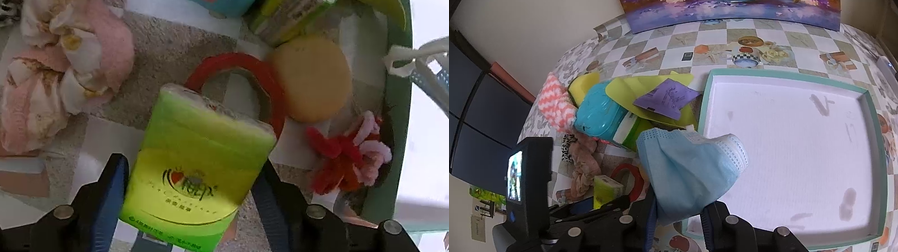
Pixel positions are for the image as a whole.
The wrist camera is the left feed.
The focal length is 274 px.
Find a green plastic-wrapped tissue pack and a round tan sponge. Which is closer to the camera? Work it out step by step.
Green plastic-wrapped tissue pack: pixel (198, 169), depth ≈ 10.0 cm
Round tan sponge: pixel (314, 79), depth ≈ 13.5 cm
Comparison: 10.0 < 13.5
Closer: green plastic-wrapped tissue pack
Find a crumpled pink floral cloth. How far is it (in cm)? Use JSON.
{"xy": [62, 69], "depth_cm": 11.4}
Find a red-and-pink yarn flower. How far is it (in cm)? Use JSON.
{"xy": [350, 155], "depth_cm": 12.3}
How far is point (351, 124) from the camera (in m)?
0.146
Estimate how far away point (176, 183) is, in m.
0.101
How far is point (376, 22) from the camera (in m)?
0.158
